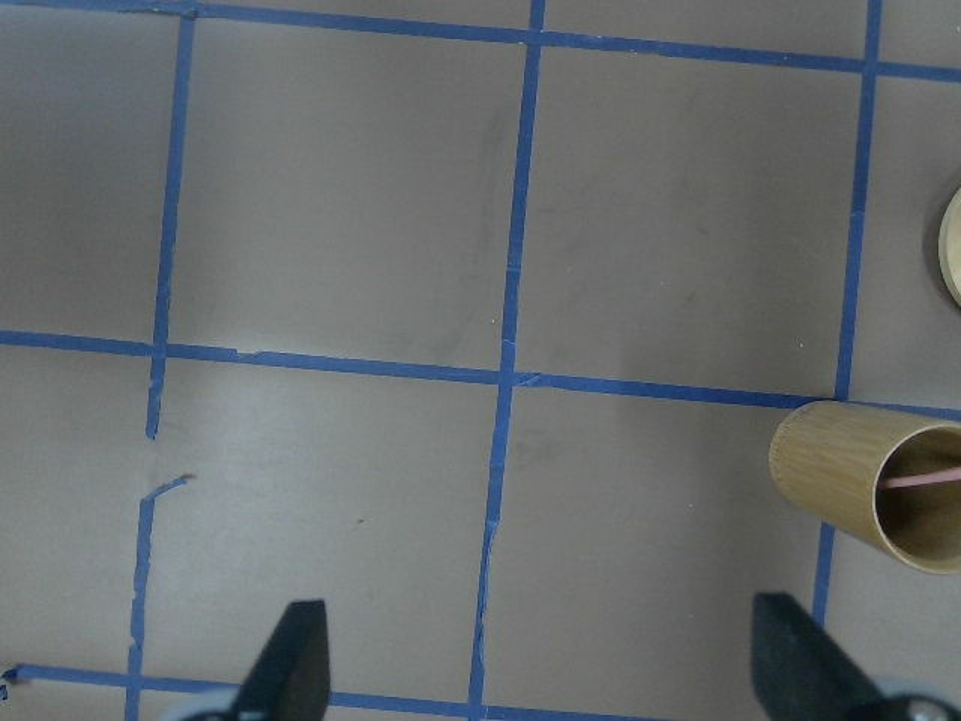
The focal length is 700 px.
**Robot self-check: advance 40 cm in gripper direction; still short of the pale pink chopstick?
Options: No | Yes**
No

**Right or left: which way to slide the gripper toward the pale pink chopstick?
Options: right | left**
right

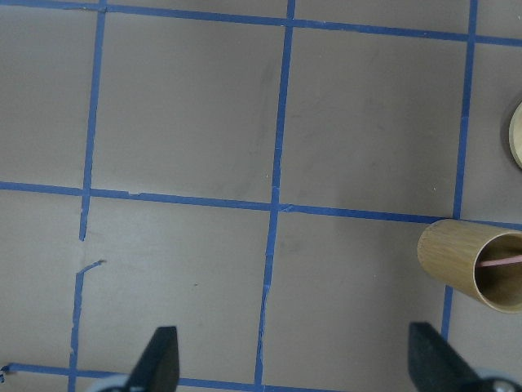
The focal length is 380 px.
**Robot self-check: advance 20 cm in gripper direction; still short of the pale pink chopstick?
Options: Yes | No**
Yes

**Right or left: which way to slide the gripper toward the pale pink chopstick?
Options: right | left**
right

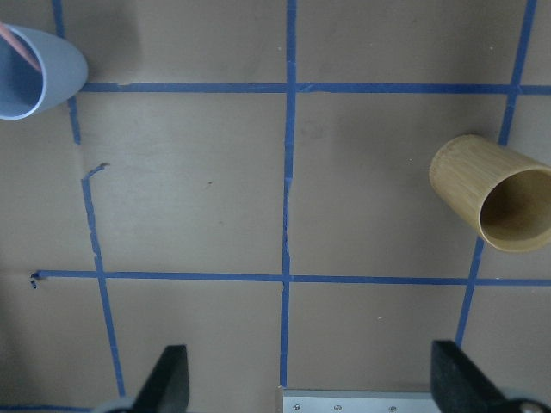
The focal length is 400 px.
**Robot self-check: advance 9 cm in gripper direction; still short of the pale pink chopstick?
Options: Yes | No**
Yes

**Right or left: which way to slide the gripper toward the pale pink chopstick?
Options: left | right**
left

